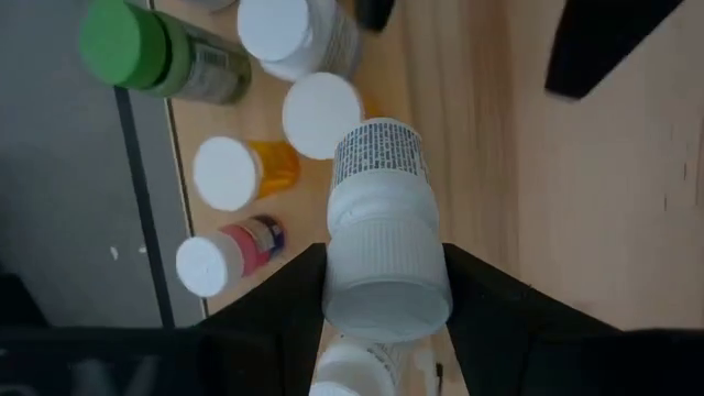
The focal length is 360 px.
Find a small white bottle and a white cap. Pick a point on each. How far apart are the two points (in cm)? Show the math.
Small white bottle: pixel (299, 33), depth ≈ 16.7 cm
White cap: pixel (323, 108), depth ≈ 18.3 cm
Difference across the image ≈ 3.3 cm
Depth difference = 18.3 − 16.7 = 1.6 cm
Total distance = √(difference across the image² + depth difference²) = √(3.3² + 1.6²) = 3.7 cm
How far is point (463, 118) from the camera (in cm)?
27.0
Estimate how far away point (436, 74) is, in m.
0.271
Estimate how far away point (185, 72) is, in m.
0.211
